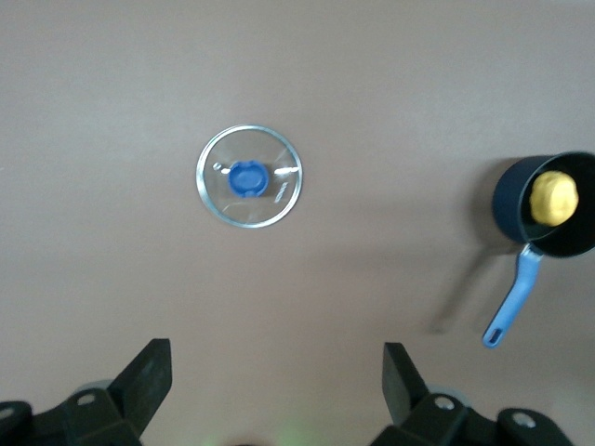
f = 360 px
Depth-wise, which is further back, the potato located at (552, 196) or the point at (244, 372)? Looks like the point at (244, 372).
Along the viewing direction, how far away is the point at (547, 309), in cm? Maybe 68.5cm.
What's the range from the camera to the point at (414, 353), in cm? About 68.6cm.
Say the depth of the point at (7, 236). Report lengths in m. I'd say 0.604m.
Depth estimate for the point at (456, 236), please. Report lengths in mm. Maybe 649mm.
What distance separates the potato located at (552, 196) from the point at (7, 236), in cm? They're about 90.7cm apart.
